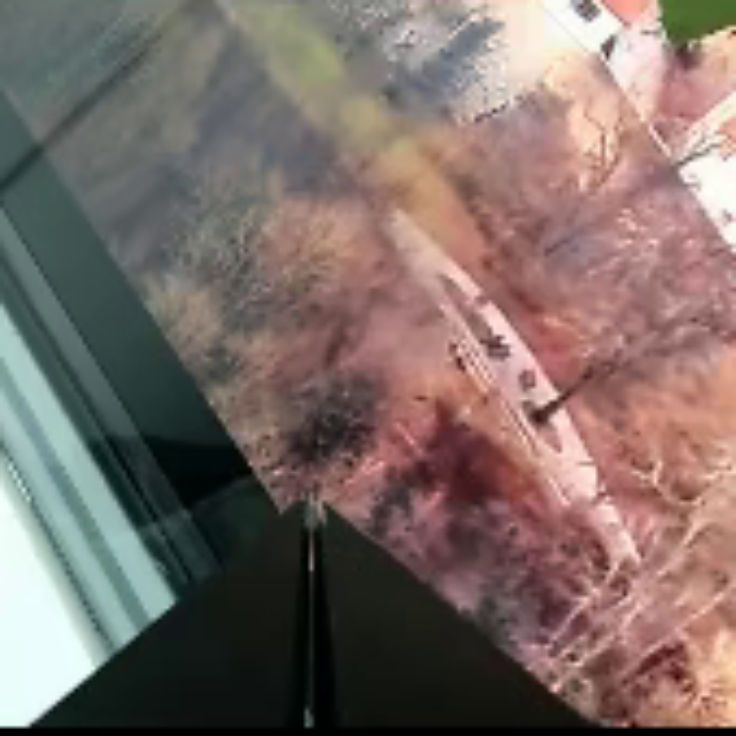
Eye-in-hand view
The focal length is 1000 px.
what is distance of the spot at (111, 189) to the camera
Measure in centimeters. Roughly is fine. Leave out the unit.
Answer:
52
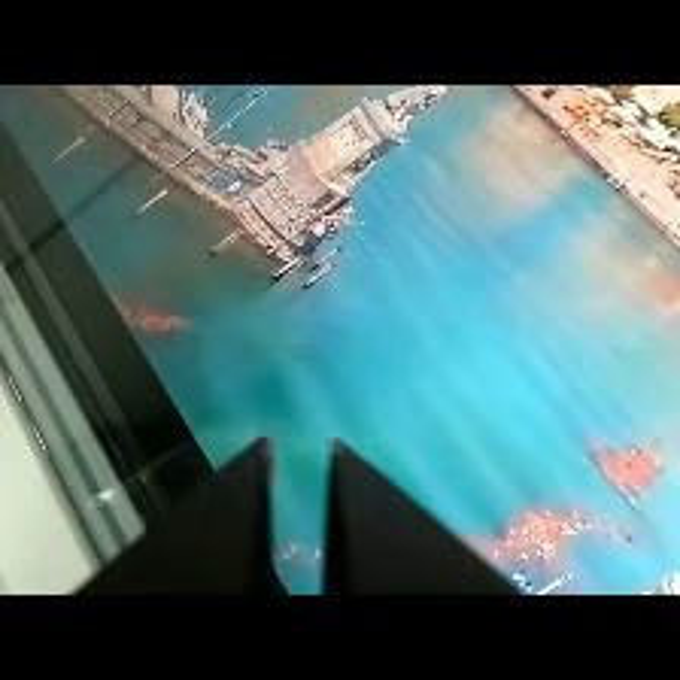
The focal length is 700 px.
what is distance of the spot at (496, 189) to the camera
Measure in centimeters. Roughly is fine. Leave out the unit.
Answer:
48
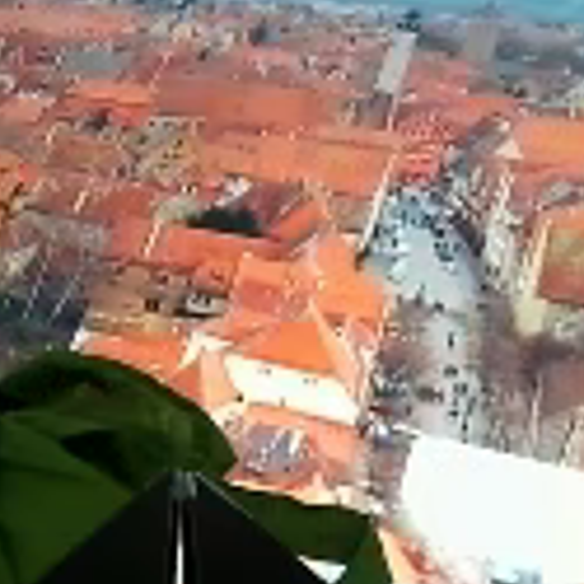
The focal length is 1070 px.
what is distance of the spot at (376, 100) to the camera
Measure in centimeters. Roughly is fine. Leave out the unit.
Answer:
69
